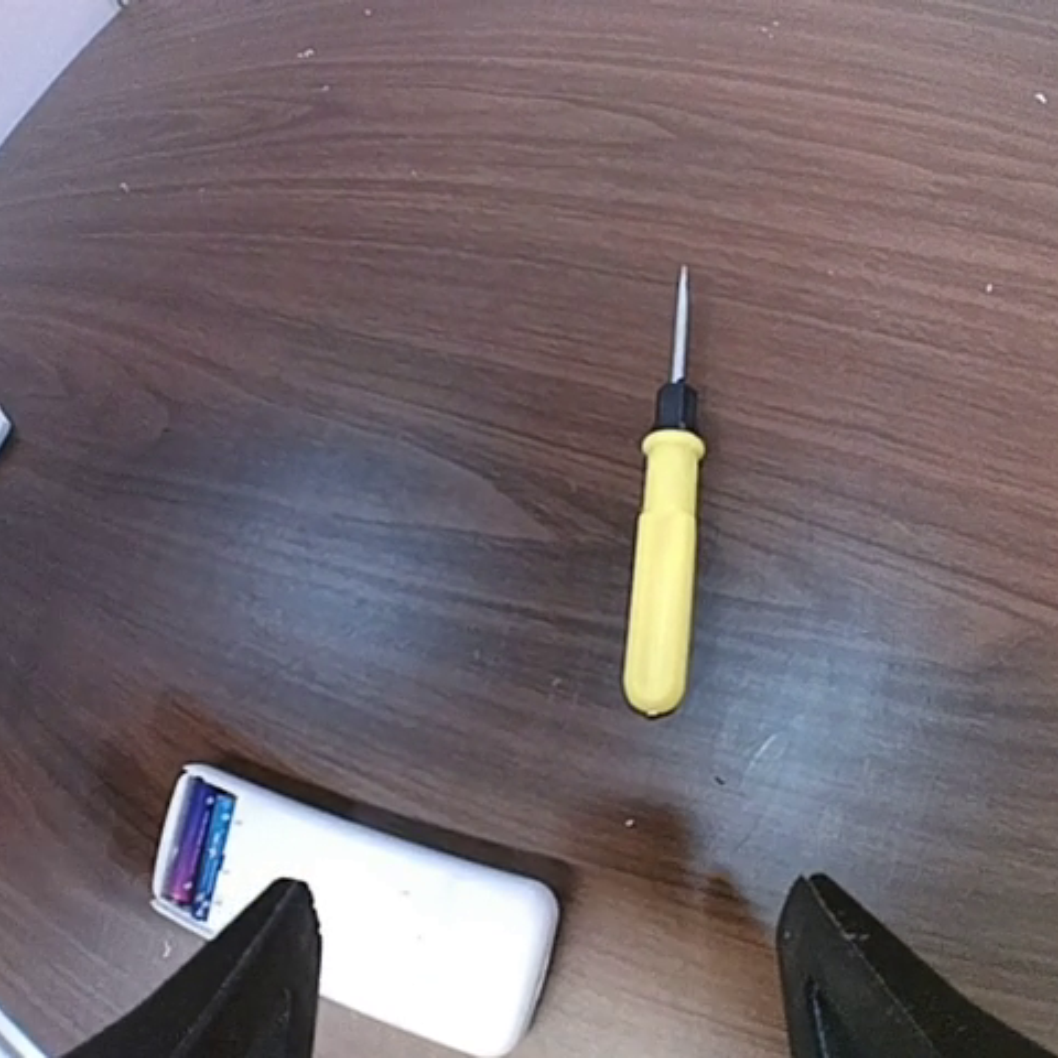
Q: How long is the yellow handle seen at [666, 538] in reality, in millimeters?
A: 83 millimeters.
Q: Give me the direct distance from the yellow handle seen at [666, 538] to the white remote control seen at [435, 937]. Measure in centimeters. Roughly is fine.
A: 13 centimeters.
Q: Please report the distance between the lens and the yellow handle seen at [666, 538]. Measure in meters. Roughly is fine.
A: 0.21 meters.
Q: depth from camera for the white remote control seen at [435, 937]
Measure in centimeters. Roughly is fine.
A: 18 centimeters.
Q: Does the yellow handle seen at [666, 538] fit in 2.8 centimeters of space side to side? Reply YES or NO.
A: YES.
